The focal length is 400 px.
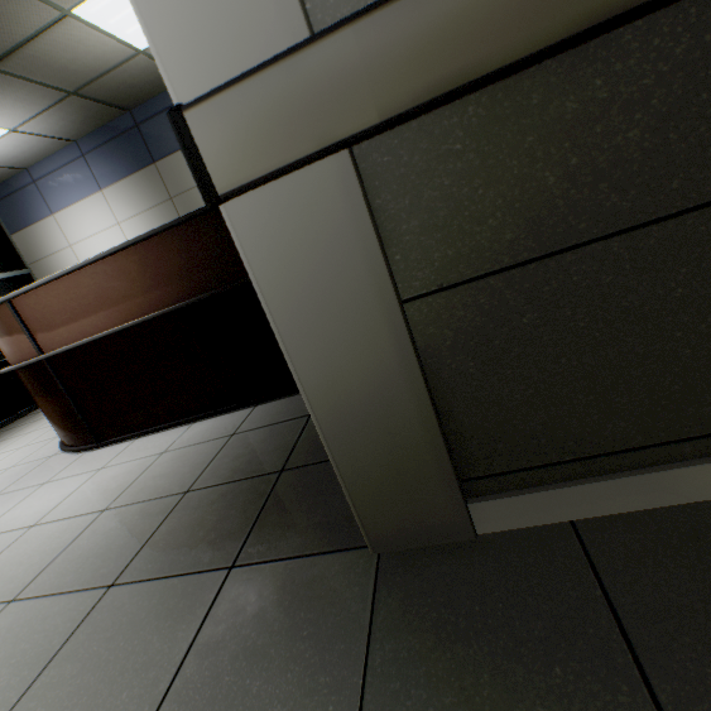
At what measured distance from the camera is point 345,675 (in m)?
0.83

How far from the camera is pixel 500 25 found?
0.66m

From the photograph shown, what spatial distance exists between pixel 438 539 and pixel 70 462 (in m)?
2.99

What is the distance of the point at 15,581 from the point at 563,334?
7.34ft

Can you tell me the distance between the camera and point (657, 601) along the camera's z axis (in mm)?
764

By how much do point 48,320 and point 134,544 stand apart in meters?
1.87

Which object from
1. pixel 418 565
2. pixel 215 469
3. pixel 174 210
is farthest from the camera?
pixel 174 210

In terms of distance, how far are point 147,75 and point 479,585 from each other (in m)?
6.20

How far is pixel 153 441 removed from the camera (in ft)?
8.88

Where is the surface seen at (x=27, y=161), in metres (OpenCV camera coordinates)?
(-4.74, -2.80, 5.82)

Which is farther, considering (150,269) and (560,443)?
(150,269)

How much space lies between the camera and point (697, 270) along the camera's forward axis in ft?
2.58

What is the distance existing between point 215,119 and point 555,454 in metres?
1.02

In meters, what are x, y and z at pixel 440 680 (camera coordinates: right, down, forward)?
(0.16, 0.62, 0.76)

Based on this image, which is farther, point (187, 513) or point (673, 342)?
point (187, 513)

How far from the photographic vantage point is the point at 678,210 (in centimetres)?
76

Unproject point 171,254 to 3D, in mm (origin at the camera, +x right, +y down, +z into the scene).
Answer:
(-1088, -592, 2378)

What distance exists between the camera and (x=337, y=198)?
2.64 feet

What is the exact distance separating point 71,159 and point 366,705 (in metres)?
7.55

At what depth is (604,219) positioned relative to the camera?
0.78m

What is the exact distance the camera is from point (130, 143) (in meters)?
5.73

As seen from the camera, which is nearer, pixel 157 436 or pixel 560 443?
pixel 560 443

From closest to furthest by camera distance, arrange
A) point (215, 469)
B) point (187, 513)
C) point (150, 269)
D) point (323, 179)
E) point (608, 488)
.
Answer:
1. point (323, 179)
2. point (608, 488)
3. point (187, 513)
4. point (215, 469)
5. point (150, 269)
